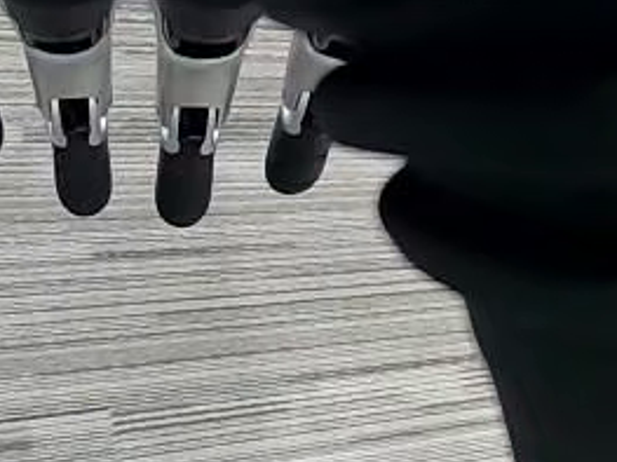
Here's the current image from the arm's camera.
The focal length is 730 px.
more remote of the point at <163, 336> and the point at <367, 238>:
point at <367, 238>
greater camera distance (the point at <324, 371>, the point at <52, 69>):
point at <324, 371>
the point at <468, 390> depth estimate (mm):
760
the point at <510, 409> z distance from camera (mm):
84
the point at <510, 409>–the point at <324, 371> distance (mm):
617
the point at <505, 458> camera range (mm):
753
